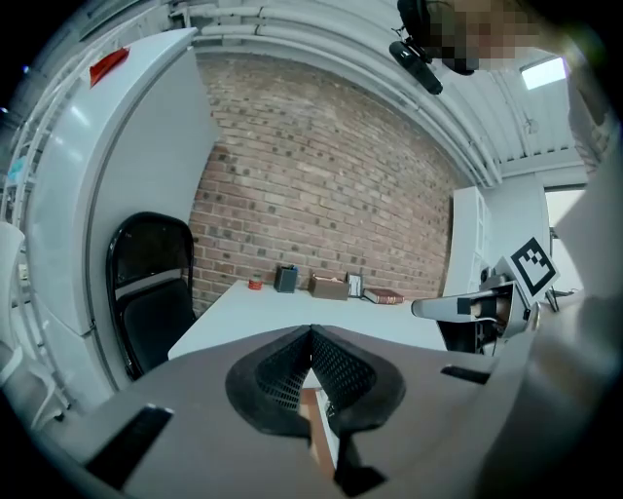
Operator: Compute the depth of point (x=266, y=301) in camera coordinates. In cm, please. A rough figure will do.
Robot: Roughly 55 cm.
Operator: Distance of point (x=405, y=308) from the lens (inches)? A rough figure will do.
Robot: 31 in or so.
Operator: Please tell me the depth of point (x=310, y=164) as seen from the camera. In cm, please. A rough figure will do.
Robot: About 82 cm.
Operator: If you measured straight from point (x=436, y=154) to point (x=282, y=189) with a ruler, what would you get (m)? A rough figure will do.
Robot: approx 1.79 m
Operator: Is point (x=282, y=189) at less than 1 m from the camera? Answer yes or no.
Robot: yes
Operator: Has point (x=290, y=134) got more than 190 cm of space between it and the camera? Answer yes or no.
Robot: no
